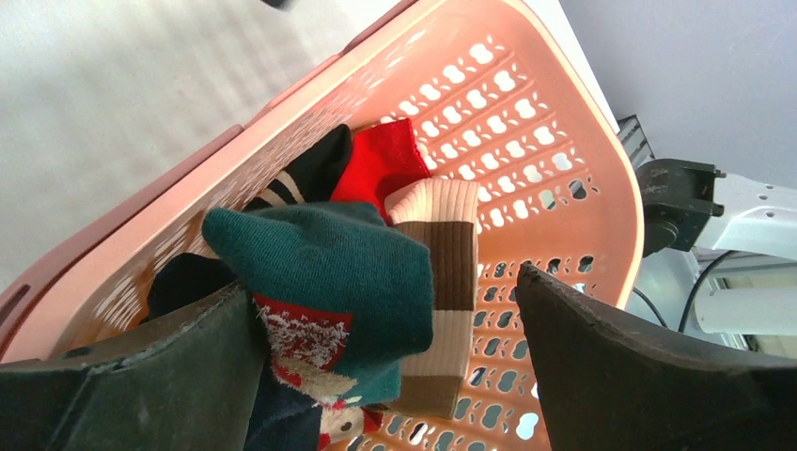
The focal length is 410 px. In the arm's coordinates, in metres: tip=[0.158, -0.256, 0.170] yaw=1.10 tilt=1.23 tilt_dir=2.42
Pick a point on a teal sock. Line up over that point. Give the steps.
Teal sock: pixel (320, 257)
Going straight down, the gripper lands at: (258, 304)
Offset right in the picture ≈ -0.037 m, ignoring height (the point only appears right of the landing spot because of the viewpoint)
Offset up in the picture ≈ 0.000 m
Picture right, in the arm's axes = (cos(yaw), sin(yaw)) = (cos(1.10), sin(1.10)) = (0.454, 0.891)
Picture up, in the arm's axes = (-sin(yaw), cos(yaw)) = (-0.891, 0.454)
Move = offset right × picture right + offset up × picture up = -0.037 × (0.454, 0.891) + 0.000 × (-0.891, 0.454) = (-0.017, -0.033) m
Target = tip + move = (0.158, -0.256) + (-0.017, -0.033) = (0.141, -0.289) m
Length of the move = √((-0.017)² + (-0.033)²) = 0.037 m
Lined up before the move (within 0.02 m)? 0.037 ≥ 0.02, so no
